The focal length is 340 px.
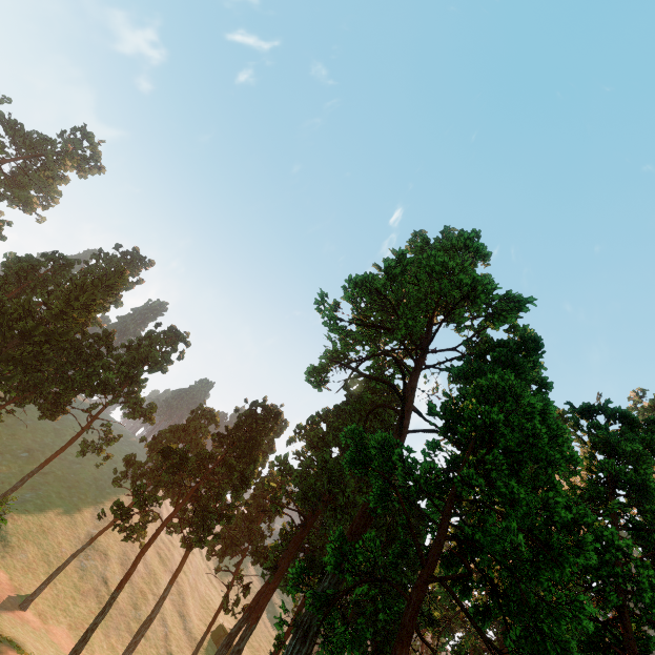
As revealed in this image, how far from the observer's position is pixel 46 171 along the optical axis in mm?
65393

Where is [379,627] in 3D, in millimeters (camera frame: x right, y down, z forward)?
(3606, 20718, 23379)

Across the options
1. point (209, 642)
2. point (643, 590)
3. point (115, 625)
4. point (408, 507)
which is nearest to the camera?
point (643, 590)

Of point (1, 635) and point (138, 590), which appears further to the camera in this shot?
point (138, 590)

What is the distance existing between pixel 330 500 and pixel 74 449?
65.9 m

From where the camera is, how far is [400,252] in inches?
981

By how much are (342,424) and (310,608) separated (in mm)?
25121

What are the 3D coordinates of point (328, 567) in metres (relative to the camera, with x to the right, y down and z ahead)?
(0.07, 10.13, 14.28)

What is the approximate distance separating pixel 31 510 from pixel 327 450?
44.0 metres

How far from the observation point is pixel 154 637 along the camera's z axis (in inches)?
1667

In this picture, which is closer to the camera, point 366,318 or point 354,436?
point 354,436

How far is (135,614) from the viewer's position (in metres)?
42.8

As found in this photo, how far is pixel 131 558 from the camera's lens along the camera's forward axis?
51457 mm

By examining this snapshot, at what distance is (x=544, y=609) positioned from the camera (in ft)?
41.1

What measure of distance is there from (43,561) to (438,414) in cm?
4878

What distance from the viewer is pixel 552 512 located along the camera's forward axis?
12.9 metres

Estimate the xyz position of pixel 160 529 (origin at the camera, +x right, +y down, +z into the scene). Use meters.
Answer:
(-13.10, 15.89, 26.67)

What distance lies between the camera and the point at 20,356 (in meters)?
40.0

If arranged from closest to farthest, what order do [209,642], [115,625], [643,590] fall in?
[643,590] → [115,625] → [209,642]

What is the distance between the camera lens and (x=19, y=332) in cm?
4138

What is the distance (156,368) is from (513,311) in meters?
43.1

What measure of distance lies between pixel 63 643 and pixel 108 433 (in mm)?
19295

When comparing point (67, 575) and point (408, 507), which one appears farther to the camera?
point (67, 575)
